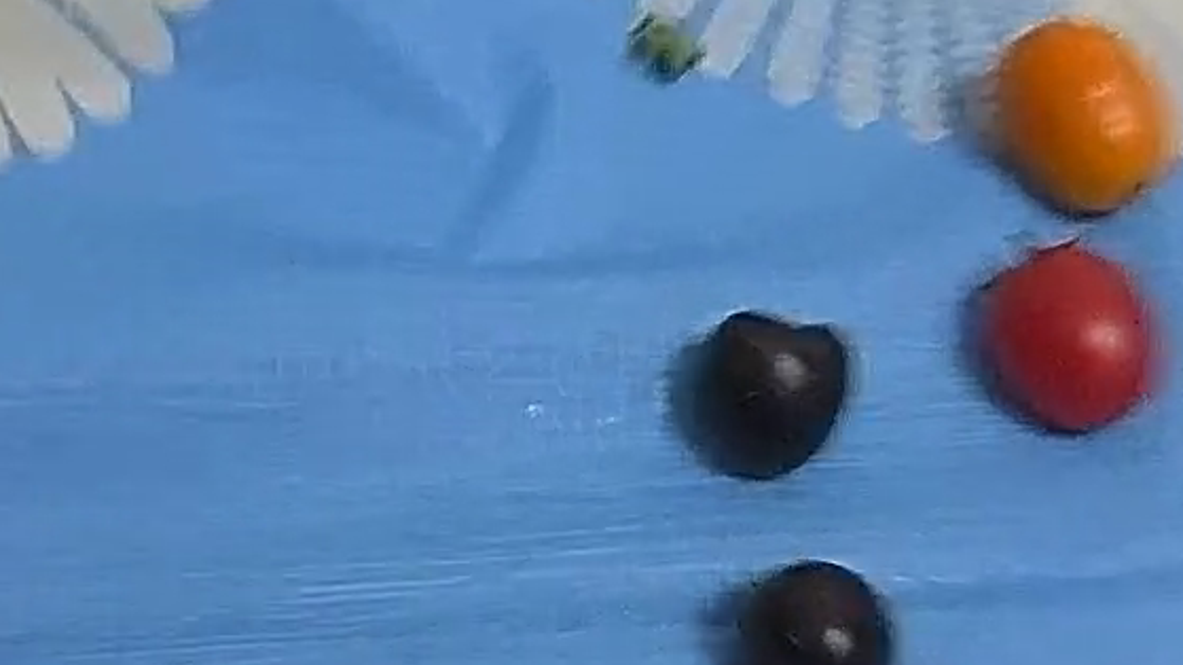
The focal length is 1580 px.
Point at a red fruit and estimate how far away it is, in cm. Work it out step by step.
Pixel: (1067, 337)
Edges: (1028, 257), (1110, 420)
Size in the image = √((1110 - 1028)² + (420 - 257)²) = 182 px
Real size ≈ 3.3 cm
Distance from the camera = focal length × real size / size in the image = 1580 × 3.3 / 182 = 28.6 cm
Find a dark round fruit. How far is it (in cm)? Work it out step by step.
Pixel: (809, 634)
Edges: (737, 642), (892, 642)
Size in the image = 892 - 737 = 155 px
Real size ≈ 2.4 cm
Distance from the camera = focal length × real size / size in the image = 1580 × 2.4 / 155 = 24.5 cm
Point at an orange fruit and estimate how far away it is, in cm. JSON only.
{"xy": [1080, 109], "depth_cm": 29.2}
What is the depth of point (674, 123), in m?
0.311
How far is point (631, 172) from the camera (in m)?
0.302
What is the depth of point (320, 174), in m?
0.294
